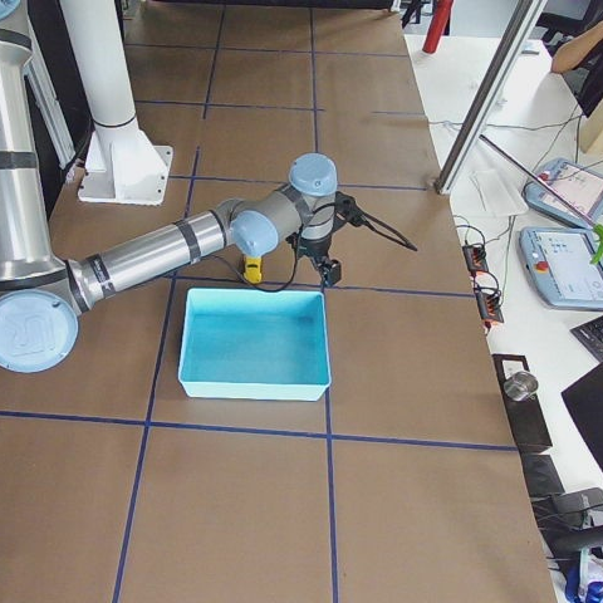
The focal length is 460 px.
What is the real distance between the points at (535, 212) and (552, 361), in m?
0.561
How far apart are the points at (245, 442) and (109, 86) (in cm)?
93.4
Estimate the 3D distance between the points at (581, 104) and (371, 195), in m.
1.191
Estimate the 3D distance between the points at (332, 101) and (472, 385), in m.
1.150
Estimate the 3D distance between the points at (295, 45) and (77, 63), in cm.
113.0
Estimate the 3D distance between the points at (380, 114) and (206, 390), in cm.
122.9
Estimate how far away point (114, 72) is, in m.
1.162
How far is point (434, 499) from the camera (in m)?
0.934
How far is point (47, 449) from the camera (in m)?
0.993
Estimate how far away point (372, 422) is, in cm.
102.7
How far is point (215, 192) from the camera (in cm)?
144.6
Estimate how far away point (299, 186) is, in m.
0.742
